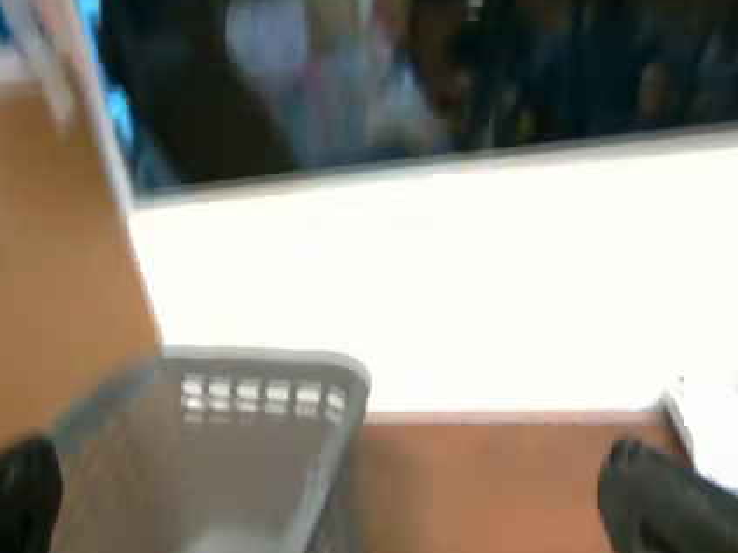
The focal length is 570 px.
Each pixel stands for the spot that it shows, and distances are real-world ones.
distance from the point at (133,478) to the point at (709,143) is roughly 76.7 cm
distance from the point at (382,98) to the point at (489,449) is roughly 50.7 cm
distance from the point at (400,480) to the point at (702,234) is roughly 50.0 cm
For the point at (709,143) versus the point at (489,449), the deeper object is the point at (489,449).
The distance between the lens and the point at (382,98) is 74.3 cm.
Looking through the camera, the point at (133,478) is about 60.2 cm away.
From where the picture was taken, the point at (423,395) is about 90.8 cm away.
